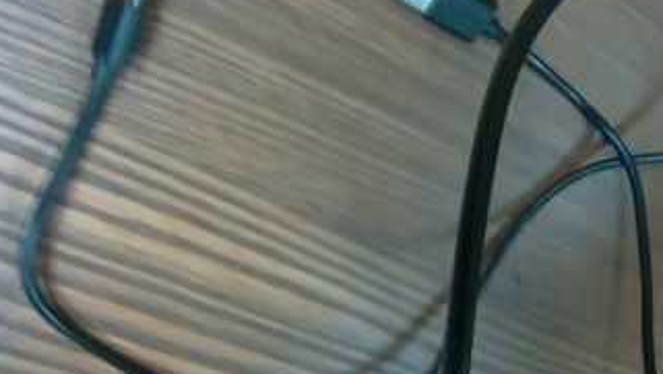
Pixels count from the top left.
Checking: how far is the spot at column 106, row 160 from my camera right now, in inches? about 7.3 inches
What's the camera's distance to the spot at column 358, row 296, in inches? about 8.4 inches
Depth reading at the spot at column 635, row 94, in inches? about 8.3 inches
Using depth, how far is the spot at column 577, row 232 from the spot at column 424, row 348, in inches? about 2.6 inches
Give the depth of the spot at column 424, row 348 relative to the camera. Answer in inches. about 8.9 inches
